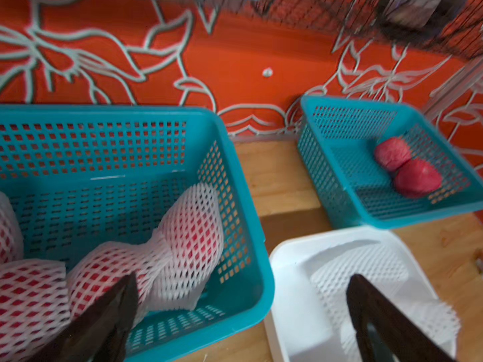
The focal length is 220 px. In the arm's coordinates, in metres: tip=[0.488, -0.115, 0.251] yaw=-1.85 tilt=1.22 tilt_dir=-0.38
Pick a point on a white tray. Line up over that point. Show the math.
White tray: at (303, 337)
Going straight down, the gripper lands at: (202, 330)
Offset right in the picture ≈ 0.141 m
Offset up in the picture ≈ 0.007 m (measured parallel to the ground, though from here the point appears below the landing spot)
Picture right, in the arm's axes = (cos(yaw), sin(yaw)) = (cos(-1.85), sin(-1.85)) = (-0.276, -0.961)
Picture up, in the arm's axes = (-sin(yaw), cos(yaw)) = (0.961, -0.276)
Move = offset right * picture right + offset up * picture up = 0.141 * (-0.276, -0.961) + 0.007 * (0.961, -0.276) = (-0.032, -0.137) m
New position = tip + move = (0.488, -0.115) + (-0.032, -0.137) = (0.456, -0.252) m
Distance to move = sqrt((-0.032)^2 + (-0.137)^2) = 0.141 m
Already lined up (within 0.02 m)? 0.141 >= 0.02, so no
